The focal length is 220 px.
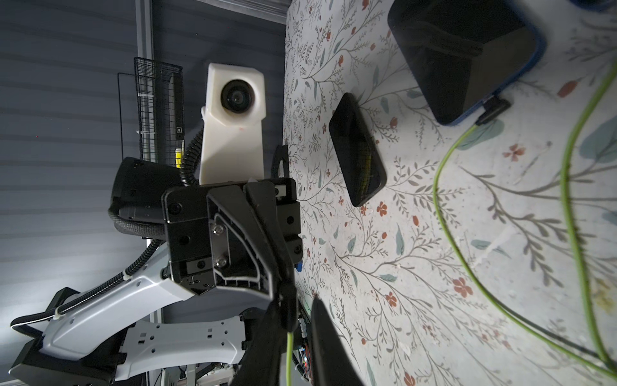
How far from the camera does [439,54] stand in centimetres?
18.2

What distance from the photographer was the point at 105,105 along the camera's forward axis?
0.556 metres

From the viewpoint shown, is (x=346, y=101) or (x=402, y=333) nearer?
(x=402, y=333)

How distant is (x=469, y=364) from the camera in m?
0.168

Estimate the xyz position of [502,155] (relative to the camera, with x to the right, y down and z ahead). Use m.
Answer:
(0.140, -0.022, 0.148)

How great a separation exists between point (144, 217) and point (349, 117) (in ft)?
0.865

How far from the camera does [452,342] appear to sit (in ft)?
0.592

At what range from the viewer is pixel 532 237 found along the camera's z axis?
134mm

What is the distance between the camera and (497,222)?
0.494 ft

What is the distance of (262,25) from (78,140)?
581mm

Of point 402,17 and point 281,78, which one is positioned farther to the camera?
point 281,78

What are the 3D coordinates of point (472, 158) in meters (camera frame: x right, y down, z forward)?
(0.133, -0.023, 0.165)

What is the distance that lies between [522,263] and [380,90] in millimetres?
203

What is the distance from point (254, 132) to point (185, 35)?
653mm

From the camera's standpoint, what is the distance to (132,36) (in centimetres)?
55.6

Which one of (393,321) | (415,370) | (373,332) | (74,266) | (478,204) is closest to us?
(478,204)

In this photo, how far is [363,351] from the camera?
29.4 centimetres

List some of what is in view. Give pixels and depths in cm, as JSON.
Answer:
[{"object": "black angled plug", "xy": [496, 108], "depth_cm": 14.7}, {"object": "green lead", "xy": [440, 169], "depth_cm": 18.8}, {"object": "desk", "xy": [384, 267], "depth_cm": 25.6}]
